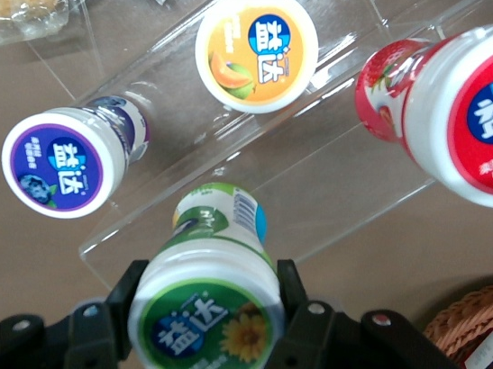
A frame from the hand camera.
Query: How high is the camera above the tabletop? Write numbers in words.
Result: Thirty-three centimetres.
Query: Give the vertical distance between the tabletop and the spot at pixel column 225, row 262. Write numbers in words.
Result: Twenty-three centimetres.
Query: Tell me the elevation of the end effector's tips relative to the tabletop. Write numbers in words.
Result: Nineteen centimetres.
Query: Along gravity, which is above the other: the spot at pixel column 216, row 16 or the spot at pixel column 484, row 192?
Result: The spot at pixel column 484, row 192.
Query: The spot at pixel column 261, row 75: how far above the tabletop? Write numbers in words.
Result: Seventeen centimetres.
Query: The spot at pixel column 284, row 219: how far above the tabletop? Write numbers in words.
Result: Fourteen centimetres.
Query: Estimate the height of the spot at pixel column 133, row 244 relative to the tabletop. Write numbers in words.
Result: Fifteen centimetres.
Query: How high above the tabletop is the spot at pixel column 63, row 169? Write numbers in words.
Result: Seventeen centimetres.
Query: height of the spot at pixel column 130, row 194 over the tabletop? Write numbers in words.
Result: Zero centimetres.
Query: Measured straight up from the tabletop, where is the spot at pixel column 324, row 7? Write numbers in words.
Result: Zero centimetres.
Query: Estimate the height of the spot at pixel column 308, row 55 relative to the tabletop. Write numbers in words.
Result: Seventeen centimetres.
